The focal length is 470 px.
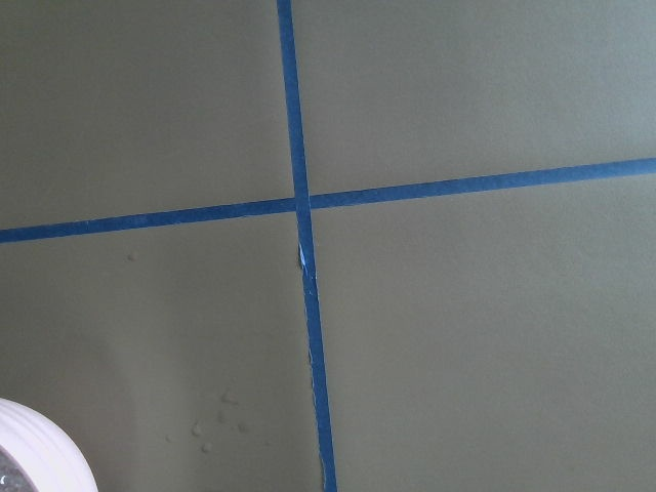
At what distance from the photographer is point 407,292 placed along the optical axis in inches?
13.21

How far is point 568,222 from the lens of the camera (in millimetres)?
328

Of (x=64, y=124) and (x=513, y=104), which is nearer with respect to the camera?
(x=513, y=104)

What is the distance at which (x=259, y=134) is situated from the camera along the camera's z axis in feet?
1.13

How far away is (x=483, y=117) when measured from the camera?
33.2 cm

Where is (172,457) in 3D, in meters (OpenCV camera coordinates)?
(-0.115, 0.156, 0.347)

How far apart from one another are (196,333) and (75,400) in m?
0.11

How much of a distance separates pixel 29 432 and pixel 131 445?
8.6 centimetres

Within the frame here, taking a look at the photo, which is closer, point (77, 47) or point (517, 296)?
point (517, 296)

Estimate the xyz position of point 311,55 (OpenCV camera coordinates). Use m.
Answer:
(-0.013, -0.136, 0.341)

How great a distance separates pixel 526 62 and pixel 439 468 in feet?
0.96

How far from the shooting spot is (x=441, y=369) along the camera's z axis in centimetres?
33.4

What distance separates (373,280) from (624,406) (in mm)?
192

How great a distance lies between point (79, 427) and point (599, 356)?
378 millimetres

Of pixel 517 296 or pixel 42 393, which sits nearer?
pixel 517 296

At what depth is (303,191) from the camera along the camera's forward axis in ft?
1.12

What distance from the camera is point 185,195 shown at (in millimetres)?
348

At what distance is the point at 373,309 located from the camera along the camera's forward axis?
1.106ft

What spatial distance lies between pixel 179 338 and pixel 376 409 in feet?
0.50

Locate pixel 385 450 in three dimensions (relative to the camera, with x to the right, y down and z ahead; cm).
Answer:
(4.0, 14.6, 33.6)

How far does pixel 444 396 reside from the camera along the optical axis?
33.3 cm
